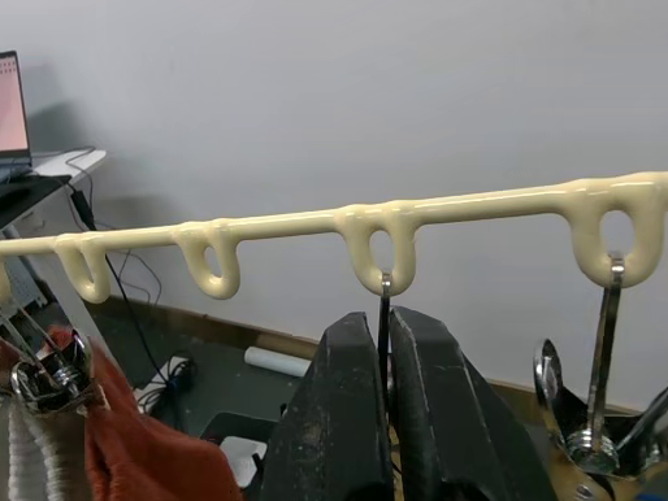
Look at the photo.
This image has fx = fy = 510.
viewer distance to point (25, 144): 105.4 cm
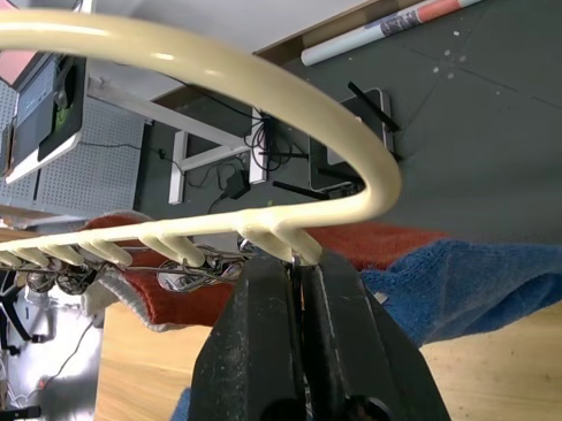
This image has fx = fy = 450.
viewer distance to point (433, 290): 12.0 cm
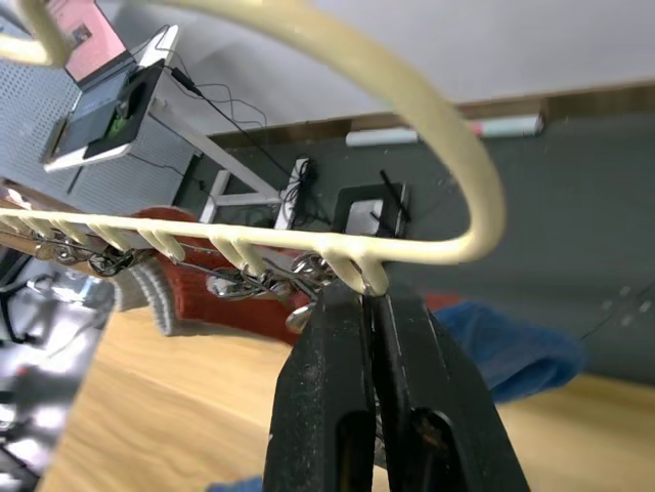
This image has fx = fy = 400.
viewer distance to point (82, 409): 55.7 cm
